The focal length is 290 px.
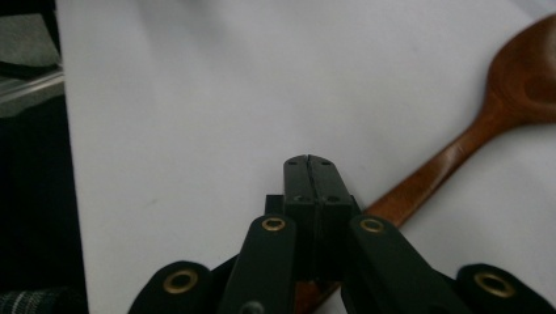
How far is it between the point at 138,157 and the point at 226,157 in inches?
1.65

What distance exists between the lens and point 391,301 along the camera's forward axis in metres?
0.048

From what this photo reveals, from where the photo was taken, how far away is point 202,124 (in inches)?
5.28

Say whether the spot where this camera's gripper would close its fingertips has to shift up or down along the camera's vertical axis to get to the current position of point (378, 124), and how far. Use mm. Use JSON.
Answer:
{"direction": "up", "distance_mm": 23}

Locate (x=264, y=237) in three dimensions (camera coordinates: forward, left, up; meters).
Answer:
(0.065, 0.003, -0.018)

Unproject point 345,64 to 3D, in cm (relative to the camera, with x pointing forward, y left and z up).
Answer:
(13.8, -3.3, 4.6)

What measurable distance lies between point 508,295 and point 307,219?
1.65 inches

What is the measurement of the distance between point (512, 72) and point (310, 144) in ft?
0.284

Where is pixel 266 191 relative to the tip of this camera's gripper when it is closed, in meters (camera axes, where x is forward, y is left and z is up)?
(0.006, 0.013, -0.006)

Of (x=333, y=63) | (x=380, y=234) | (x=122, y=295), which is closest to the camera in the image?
(x=380, y=234)

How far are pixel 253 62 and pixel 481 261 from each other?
0.128m

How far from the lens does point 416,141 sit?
11.9 centimetres

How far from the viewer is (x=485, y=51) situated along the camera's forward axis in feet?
0.433

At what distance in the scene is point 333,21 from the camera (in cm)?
15.0

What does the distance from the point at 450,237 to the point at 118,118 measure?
0.155 meters

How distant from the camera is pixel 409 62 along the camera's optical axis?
0.135 m

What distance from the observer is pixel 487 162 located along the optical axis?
0.112 m

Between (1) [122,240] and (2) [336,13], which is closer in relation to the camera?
(1) [122,240]

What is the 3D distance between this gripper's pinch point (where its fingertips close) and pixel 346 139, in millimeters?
29

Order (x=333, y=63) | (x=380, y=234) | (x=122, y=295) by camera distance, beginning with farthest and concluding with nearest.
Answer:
(x=333, y=63)
(x=122, y=295)
(x=380, y=234)

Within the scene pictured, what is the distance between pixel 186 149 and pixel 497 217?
128mm

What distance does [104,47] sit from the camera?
16.2cm

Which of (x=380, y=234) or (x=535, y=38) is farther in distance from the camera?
(x=535, y=38)

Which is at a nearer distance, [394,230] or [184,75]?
[394,230]

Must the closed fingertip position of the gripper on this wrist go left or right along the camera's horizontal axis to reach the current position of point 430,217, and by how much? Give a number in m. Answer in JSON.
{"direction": "right", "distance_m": 0.049}

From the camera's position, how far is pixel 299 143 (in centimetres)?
12.5

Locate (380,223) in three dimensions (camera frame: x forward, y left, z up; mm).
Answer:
(69, -25, -16)
